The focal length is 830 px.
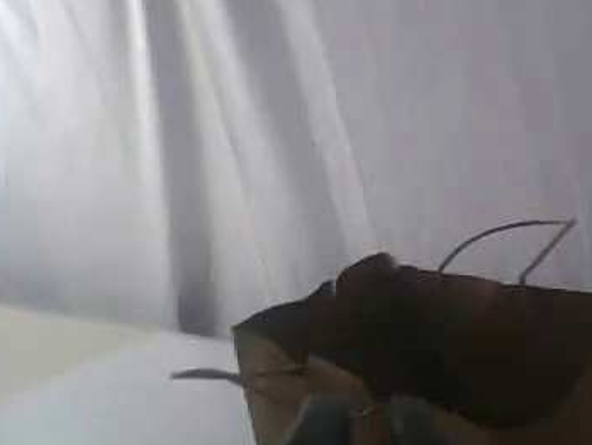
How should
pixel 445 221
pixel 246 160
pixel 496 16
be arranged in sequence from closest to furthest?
pixel 496 16 < pixel 445 221 < pixel 246 160

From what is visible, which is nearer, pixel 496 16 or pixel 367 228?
pixel 496 16

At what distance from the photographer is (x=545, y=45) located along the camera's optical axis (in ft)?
2.810

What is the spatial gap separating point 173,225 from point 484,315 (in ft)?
3.269

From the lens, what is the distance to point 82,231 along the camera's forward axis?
1660mm

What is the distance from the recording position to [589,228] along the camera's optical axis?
0.896m

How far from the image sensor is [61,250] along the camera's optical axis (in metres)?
1.738

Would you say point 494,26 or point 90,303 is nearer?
point 494,26

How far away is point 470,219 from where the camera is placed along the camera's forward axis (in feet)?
3.302

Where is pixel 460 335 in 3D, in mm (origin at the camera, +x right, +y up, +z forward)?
(108, -74, 542)

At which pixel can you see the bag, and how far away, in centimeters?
(567, 440), 34.7 centimeters

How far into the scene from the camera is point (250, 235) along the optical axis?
4.355ft

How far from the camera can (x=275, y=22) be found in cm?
112.4

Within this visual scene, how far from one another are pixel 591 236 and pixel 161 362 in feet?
1.993

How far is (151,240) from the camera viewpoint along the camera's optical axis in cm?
151.7

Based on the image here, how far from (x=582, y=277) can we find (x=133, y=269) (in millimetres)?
911

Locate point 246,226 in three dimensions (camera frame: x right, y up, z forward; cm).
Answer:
(-7.7, -0.7, 132.5)

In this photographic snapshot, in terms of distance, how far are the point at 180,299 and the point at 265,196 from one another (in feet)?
1.152
